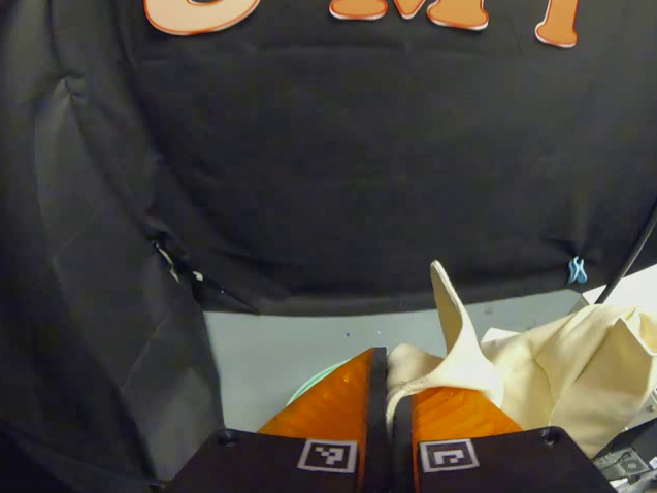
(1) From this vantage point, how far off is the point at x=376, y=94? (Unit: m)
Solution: 0.61
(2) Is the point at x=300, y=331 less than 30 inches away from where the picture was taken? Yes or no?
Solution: no
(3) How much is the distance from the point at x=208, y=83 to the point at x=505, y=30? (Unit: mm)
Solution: 656
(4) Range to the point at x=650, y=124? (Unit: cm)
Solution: 55
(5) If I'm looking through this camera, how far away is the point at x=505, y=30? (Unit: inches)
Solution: 18
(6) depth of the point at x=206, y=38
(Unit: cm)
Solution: 53
